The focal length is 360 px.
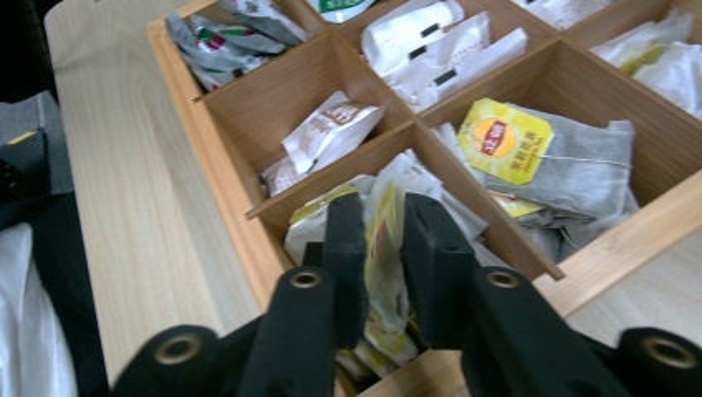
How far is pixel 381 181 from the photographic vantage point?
0.135 meters

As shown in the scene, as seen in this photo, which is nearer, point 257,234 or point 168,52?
point 257,234

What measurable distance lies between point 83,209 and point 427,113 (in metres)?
0.240

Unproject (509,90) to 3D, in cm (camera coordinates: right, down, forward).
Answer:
(6.6, -4.5, 14.9)

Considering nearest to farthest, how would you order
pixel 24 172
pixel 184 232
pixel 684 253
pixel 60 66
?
pixel 684 253 < pixel 184 232 < pixel 60 66 < pixel 24 172

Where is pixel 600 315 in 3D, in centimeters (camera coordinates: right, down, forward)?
(11.2, 5.3, 16.0)

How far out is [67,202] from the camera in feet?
1.065

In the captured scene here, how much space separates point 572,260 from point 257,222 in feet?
0.326

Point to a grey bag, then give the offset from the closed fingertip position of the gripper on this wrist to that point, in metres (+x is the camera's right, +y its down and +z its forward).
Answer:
[562,166], offset (0.071, -0.018, 0.022)

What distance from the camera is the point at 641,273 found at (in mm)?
166

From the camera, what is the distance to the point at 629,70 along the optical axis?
0.148m

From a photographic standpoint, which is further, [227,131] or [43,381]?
[43,381]

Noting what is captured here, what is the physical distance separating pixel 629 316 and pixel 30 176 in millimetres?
1564

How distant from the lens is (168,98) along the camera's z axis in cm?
28.1

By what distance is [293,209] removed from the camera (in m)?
0.134

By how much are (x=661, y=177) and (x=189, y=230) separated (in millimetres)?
232

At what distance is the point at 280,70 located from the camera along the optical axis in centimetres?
17.0

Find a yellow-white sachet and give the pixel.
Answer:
(381, 248)

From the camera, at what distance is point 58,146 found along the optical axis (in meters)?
1.256
